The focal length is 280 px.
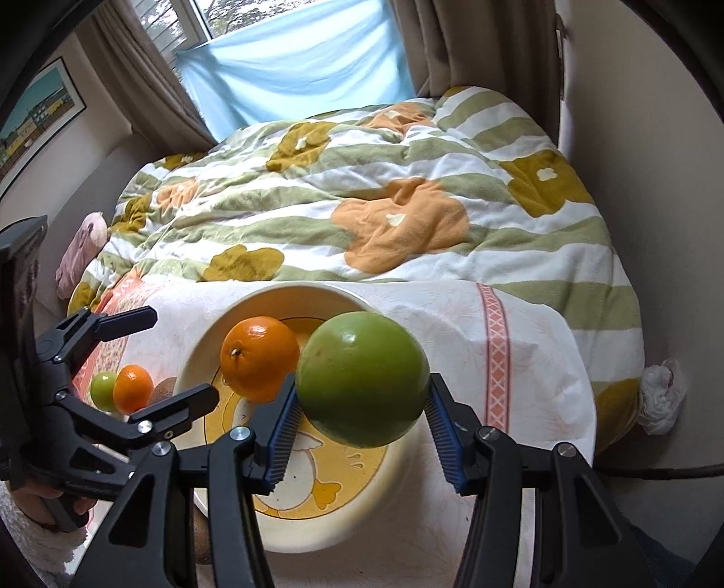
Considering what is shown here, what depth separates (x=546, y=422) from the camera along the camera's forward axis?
140 mm

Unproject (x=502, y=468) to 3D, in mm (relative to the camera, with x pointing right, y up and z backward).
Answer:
(37, -42, -58)

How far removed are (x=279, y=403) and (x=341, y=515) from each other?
103 mm

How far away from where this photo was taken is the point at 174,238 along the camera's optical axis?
0.768 m

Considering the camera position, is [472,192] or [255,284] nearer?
[255,284]

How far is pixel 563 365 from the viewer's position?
15.3cm

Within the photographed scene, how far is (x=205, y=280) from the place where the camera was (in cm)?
59.6

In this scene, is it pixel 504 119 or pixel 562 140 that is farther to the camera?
pixel 562 140

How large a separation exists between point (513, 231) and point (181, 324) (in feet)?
1.766

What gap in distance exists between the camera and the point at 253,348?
0.169m

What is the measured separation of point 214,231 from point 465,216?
66.8 cm

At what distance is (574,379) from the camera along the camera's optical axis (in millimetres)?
142

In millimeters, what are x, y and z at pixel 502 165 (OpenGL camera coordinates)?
(340, 351, -545)

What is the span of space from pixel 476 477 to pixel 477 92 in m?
0.949

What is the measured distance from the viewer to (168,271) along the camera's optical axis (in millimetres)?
690

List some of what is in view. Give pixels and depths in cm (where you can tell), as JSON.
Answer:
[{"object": "plate", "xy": [199, 343], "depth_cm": 21.2}, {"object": "small green fruit", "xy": [104, 390]}, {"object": "green round fruit", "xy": [363, 377], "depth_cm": 8.8}]

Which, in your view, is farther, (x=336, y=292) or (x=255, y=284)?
(x=255, y=284)

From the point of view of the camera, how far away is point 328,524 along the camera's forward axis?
5.17 inches
